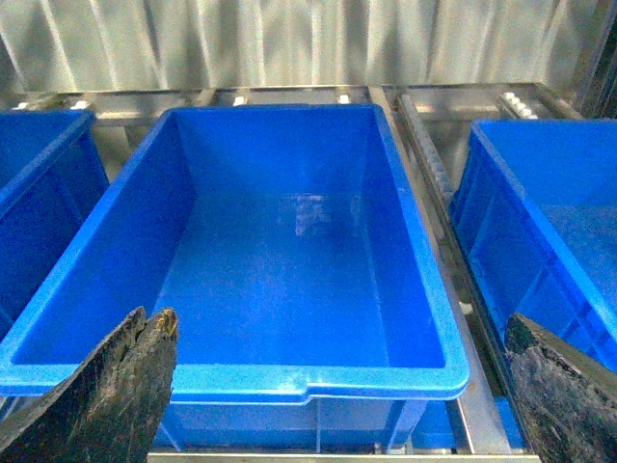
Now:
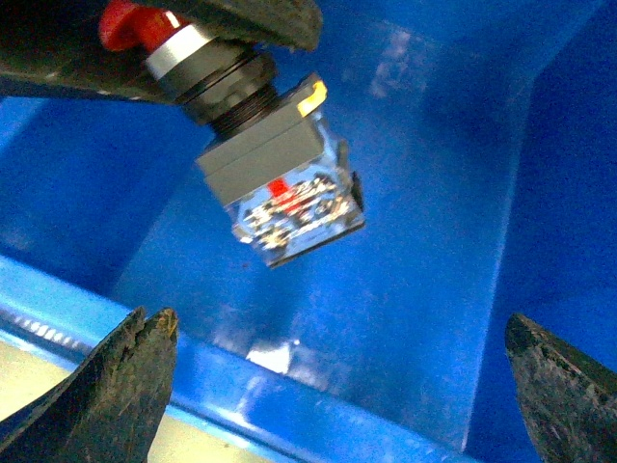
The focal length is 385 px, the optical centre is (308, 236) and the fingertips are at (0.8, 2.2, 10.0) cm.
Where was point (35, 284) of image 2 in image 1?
[57, 371]
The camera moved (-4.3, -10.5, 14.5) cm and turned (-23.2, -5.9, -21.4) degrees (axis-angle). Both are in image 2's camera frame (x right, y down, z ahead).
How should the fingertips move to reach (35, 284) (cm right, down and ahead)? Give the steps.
In image 1: (57, 371)
Lens distortion: small
With the camera's turn undone = (57, 371) rotated by (23.2, 5.9, 21.4) degrees = (110, 124)
Shift in y = 124 - 284 = -160 px
Pixels from centre = 124 - 236 = -112 px
Depth = (focal length * move down - pixels from centre * move ahead) / shift = (385 * (-10.5) - (-112) * 14.5) / (-160) = (-4042.5 - (-1624)) / (-160) = -2418.5 / (-160) = 15.1 cm
Right of the camera ~ -10.9 cm
Down from the camera ~ 1.9 cm
Offset = (right, down, depth) - fingertips = (-10.9, 1.9, 15.1) - (0.8, 2.2, 10.0) = (-11.7, -0.3, 5.1) cm
Between the fingers? no
